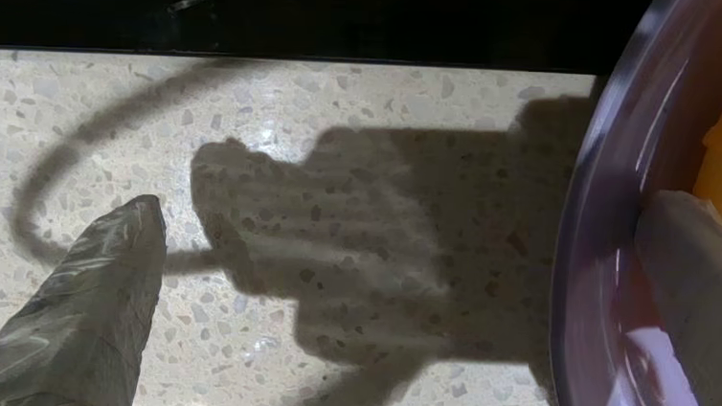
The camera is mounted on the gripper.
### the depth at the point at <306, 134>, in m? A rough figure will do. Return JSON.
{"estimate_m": 0.14}

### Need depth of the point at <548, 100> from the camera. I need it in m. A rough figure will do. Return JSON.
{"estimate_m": 0.13}

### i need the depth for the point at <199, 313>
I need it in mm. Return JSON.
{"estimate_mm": 152}

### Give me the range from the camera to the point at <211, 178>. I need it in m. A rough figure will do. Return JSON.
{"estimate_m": 0.14}

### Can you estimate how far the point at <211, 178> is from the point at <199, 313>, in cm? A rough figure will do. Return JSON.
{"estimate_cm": 3}

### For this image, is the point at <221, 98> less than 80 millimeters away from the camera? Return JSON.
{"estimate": false}

